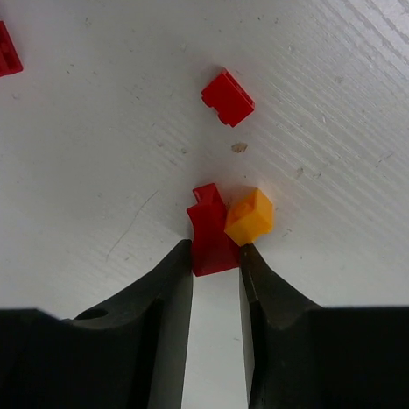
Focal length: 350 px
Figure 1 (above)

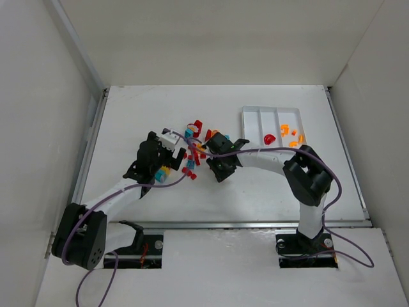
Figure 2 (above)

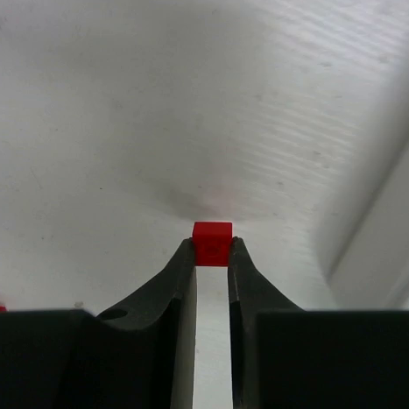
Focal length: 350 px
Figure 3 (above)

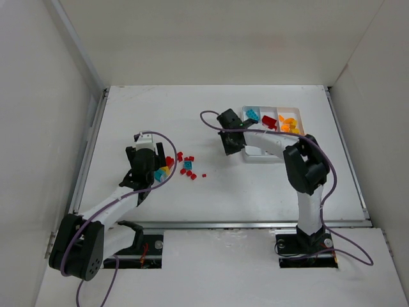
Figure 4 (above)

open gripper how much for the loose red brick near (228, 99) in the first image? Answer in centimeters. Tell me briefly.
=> It measures about 1.1 centimetres.
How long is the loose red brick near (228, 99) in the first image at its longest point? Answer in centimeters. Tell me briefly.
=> I make the loose red brick near (228, 99) in the first image about 1.6 centimetres.
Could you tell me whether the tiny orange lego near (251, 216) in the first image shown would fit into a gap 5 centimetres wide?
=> yes
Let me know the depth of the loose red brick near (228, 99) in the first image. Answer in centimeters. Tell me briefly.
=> That's 11.2 centimetres.
